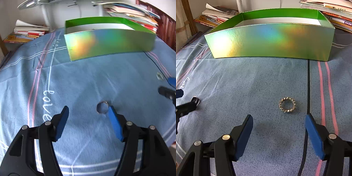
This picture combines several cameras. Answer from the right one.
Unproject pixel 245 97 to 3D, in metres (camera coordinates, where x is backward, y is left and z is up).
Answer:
(-0.160, 0.029, -0.014)

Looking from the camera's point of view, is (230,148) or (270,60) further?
(270,60)

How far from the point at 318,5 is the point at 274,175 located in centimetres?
43.3

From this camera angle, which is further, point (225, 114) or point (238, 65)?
point (238, 65)

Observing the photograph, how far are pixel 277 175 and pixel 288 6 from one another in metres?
0.669

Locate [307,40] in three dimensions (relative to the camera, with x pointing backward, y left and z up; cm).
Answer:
(-15.8, -7.2, 8.3)

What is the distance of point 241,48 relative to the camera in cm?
21.3

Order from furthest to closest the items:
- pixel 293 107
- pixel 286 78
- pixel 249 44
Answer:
pixel 249 44 > pixel 286 78 > pixel 293 107

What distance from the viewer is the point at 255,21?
0.331 metres

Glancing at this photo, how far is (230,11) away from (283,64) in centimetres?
56.1

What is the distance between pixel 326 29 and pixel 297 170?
0.657 ft

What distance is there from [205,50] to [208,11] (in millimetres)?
315

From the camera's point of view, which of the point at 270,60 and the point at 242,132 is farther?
the point at 270,60

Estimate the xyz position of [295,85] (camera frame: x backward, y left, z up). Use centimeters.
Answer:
(-15.6, -4.8, 0.4)

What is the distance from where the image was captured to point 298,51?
183mm

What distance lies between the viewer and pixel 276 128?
4.71 inches

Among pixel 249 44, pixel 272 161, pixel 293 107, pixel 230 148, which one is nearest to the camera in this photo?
pixel 230 148

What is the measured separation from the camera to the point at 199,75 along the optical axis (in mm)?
226

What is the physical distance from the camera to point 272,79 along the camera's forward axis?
17.2 cm

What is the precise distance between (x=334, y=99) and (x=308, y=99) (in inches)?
1.58

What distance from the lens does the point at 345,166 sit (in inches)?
2.62

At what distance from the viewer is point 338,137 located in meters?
0.060

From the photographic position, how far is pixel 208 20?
0.486 meters
